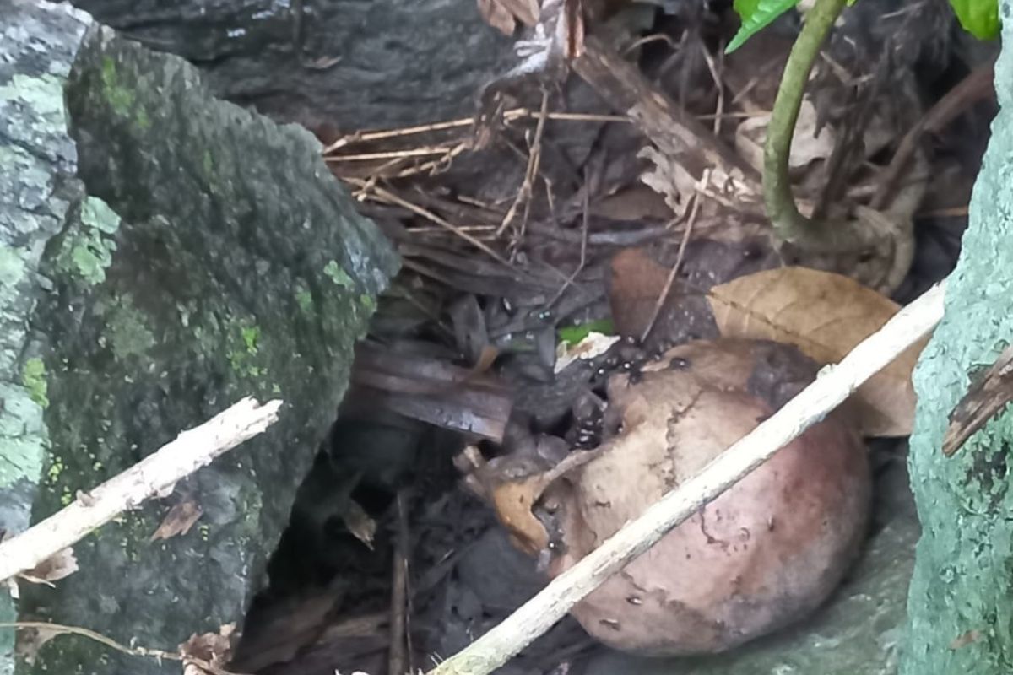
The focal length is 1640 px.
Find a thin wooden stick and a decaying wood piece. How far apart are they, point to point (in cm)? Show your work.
Thin wooden stick: pixel (674, 267), depth ≈ 92.4 cm
Decaying wood piece: pixel (660, 116), depth ≈ 91.5 cm
Offset across the image ≈ 8.4 cm
Depth offset = 92.4 - 91.5 = 0.9 cm
Total distance = √(offset across the image² + depth offset²) = √(8.4² + 0.9²) = 8.4 cm
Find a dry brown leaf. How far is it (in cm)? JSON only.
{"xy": [822, 332], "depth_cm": 86.1}
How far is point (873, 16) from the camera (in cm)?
92.5
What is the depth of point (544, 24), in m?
0.923
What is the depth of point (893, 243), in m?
0.883
